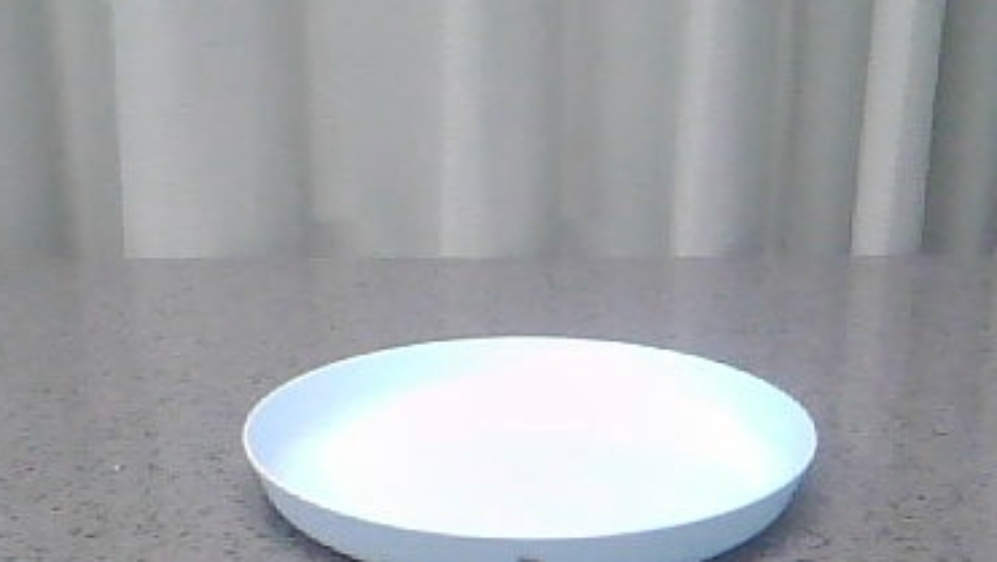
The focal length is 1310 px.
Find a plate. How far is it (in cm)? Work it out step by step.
Location: (439, 461)
Edge pixels: (251, 461), (810, 461)
Apparent size = 810 − 251 = 559 px
Real size ≈ 17.5 cm
Depth = focal length × real size ÷ apparent size = 1310 × 17.5 ÷ 559 = 41.0 cm
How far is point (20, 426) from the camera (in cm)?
49.5
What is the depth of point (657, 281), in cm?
70.9
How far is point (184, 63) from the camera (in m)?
0.717
